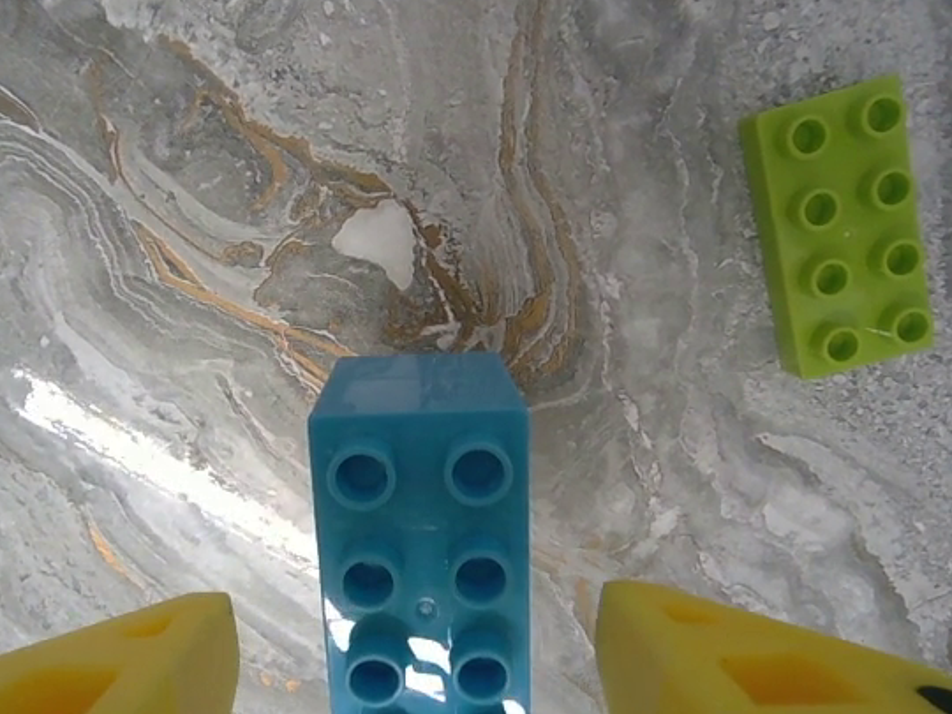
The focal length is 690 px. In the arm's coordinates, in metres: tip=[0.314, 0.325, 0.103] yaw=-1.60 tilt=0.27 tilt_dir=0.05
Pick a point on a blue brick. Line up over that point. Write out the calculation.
Blue brick: at (420, 554)
Spot straight below the gripper: (416, 573)
Gap right in the image: about 0.001 m
Gap up in the image: about 0.003 m
Image right, in the arm's axes = (cos(yaw), sin(yaw)) = (cos(-1.60), sin(-1.60)) = (-0.029, -1.000)
Image up, in the arm's axes = (-sin(yaw), cos(yaw)) = (1.000, -0.029)
Move = gap right * image right + gap up * image up = 0.001 * (-0.029, -1.000) + 0.003 * (1.000, -0.029) = (0.003, -0.001) m
New position = tip + move = (0.314, 0.325) + (0.003, -0.001) = (0.317, 0.324) m
Length of the move = sqrt(0.003^2 + (-0.001)^2) = 0.003 m
Already lined up (within 0.02 m)? 0.003 < 0.02, so yes
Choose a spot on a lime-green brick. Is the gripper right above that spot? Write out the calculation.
Lime-green brick: at (843, 226)
Spot straight below the gripper: (416, 573)
Gap right in the image: about 0.097 m
Gap up in the image: about 0.053 m
Image right, in the arm's axes = (cos(yaw), sin(yaw)) = (cos(-1.60), sin(-1.60)) = (-0.029, -1.000)
Image up, in the arm's axes = (-sin(yaw), cos(yaw)) = (1.000, -0.029)
Move = gap right * image right + gap up * image up = 0.097 * (-0.029, -1.000) + 0.053 * (1.000, -0.029) = (0.050, -0.099) m
New position = tip + move = (0.314, 0.325) + (0.050, -0.099) = (0.364, 0.226) m
Length of the move = sqrt(0.050^2 + (-0.099)^2) = 0.111 m
Lined up (within 0.02 m)? 0.111 >= 0.02, so no
